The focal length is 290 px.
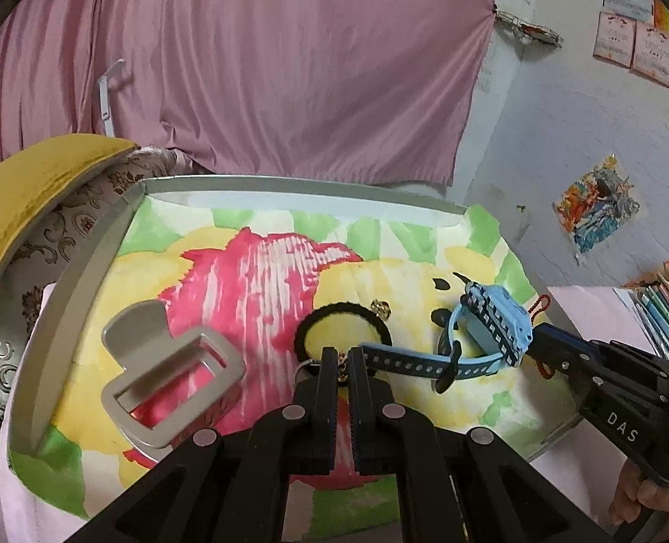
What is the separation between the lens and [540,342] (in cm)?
14.0

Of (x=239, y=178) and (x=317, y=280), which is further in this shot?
(x=239, y=178)

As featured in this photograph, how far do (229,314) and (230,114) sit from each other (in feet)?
3.544

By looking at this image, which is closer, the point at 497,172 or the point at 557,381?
the point at 557,381

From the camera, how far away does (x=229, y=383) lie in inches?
3.89

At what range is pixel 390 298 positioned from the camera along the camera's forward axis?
7.73 inches

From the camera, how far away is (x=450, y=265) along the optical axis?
25.1cm

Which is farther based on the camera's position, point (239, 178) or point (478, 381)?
point (239, 178)

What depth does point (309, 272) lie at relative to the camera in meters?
0.200

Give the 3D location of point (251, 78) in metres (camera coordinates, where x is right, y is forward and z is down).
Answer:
(-0.313, 0.859, -0.727)

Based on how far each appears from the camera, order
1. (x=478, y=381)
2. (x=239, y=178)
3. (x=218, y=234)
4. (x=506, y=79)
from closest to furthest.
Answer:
(x=478, y=381) → (x=218, y=234) → (x=239, y=178) → (x=506, y=79)

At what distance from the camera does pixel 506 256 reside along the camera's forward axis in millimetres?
244

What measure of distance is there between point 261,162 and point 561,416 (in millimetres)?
1226

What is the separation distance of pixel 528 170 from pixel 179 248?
1.326 m

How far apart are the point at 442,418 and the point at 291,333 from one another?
0.097 metres

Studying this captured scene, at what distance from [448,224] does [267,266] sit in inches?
8.18

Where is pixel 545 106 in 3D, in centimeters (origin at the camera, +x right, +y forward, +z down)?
(90.3, 82.1, -72.9)

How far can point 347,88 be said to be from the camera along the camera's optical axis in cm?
93.3

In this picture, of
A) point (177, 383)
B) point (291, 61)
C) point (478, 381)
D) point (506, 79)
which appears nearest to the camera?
point (177, 383)

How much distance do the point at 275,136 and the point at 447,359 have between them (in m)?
1.130

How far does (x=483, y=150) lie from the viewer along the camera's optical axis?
1.228 metres

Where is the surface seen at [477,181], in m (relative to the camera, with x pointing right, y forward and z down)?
(0.749, 1.320, -0.481)

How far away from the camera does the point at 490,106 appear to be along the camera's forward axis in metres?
1.058
